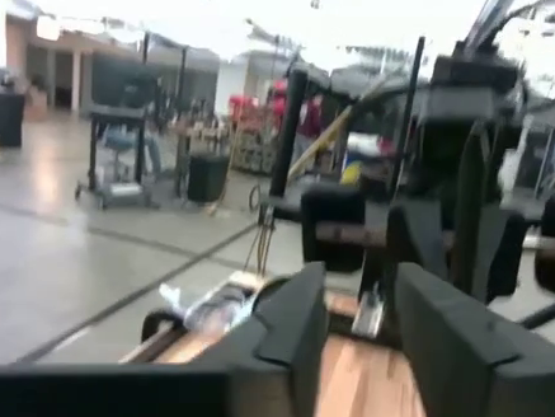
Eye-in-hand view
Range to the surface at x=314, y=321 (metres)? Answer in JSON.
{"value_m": 0.08}
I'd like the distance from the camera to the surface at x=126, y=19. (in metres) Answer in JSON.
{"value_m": 4.40}
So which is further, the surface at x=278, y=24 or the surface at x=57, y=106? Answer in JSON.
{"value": "surface at x=57, y=106"}
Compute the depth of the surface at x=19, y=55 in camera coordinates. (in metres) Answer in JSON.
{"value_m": 4.76}
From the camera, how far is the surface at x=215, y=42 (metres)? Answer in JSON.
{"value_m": 4.22}
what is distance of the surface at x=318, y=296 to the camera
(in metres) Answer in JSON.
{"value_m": 0.08}
